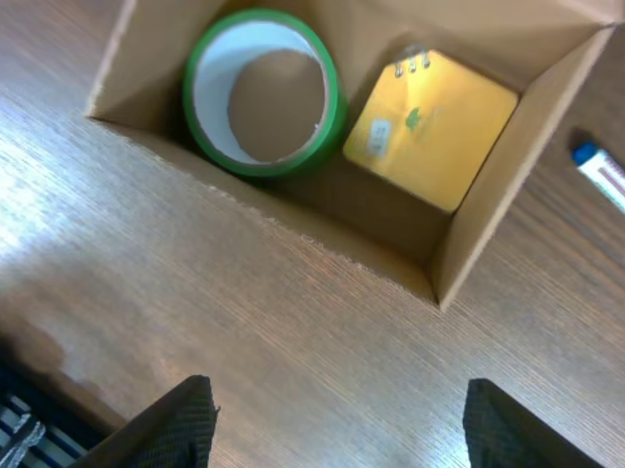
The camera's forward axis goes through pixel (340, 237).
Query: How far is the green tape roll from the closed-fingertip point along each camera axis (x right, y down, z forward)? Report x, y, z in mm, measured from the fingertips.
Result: (-49, -156, 158)
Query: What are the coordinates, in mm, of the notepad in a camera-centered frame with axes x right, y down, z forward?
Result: (59, -76, 259)
